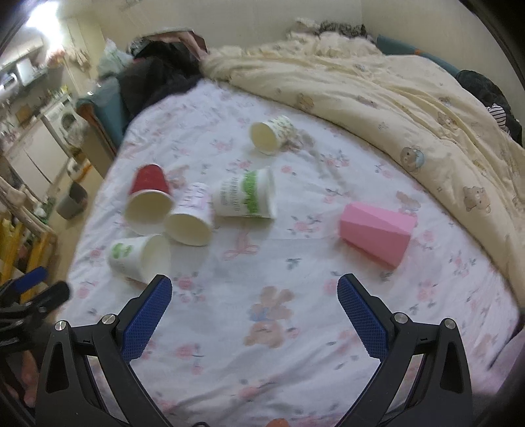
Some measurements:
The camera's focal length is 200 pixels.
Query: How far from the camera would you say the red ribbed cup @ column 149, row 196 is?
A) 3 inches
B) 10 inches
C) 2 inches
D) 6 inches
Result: B
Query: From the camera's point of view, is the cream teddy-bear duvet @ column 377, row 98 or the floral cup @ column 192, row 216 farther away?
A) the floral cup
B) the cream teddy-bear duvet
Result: B
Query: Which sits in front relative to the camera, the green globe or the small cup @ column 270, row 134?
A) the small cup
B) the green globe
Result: B
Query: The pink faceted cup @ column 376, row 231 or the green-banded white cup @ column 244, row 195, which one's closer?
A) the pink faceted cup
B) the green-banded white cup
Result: A
